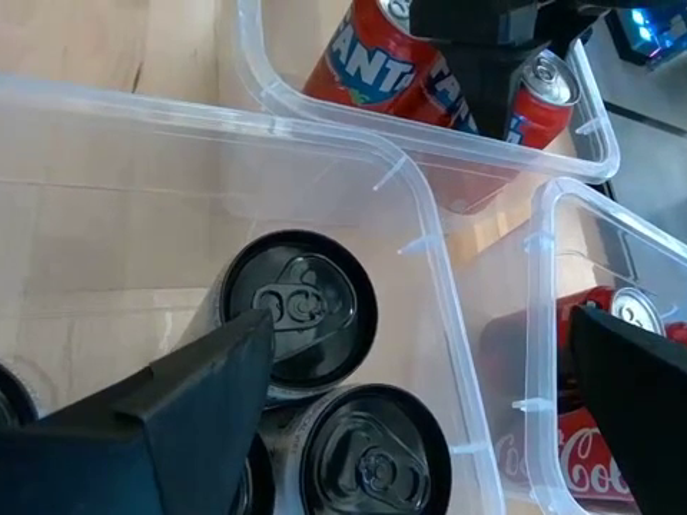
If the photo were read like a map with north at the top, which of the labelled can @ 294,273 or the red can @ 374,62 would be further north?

The red can

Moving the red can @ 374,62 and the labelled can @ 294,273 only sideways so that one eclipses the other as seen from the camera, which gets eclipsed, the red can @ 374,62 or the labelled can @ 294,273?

The red can

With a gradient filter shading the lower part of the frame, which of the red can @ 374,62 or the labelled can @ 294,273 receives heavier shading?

The labelled can

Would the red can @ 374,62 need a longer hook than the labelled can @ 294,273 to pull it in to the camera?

Yes

